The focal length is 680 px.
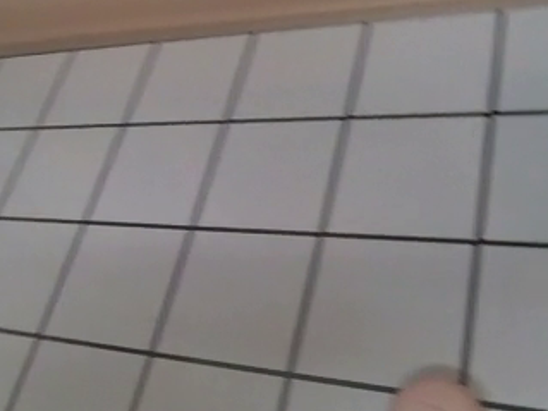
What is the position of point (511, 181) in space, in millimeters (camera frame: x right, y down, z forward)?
(148, -15, 447)

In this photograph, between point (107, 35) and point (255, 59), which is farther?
point (107, 35)

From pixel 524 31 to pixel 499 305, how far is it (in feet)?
0.709

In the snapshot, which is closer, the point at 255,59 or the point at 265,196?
the point at 265,196

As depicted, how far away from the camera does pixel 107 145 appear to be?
0.584 meters

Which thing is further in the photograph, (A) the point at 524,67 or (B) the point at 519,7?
(B) the point at 519,7

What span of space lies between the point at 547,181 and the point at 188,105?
11.32 inches

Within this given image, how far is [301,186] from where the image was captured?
1.622 feet

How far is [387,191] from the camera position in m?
0.469

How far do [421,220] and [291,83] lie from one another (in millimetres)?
171

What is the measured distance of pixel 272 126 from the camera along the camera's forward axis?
0.534m

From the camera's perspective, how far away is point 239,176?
0.517 metres

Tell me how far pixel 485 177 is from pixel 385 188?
6.3 cm

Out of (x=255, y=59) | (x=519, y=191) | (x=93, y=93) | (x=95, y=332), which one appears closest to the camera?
(x=519, y=191)

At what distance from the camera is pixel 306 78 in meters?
0.552

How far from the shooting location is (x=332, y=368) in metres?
0.412

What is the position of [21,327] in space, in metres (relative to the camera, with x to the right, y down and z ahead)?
(-0.194, 0.094, 0.501)

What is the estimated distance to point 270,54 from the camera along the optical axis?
0.581 metres

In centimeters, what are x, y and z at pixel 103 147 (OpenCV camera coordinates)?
(-14.9, -5.1, 58.3)

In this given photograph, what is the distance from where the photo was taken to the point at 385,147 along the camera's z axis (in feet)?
1.611

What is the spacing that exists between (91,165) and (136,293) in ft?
0.471

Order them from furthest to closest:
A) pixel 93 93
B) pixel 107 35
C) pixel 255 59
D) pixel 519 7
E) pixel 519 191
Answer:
pixel 107 35 → pixel 93 93 → pixel 255 59 → pixel 519 7 → pixel 519 191

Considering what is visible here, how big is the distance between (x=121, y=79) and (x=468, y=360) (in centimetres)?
40.0
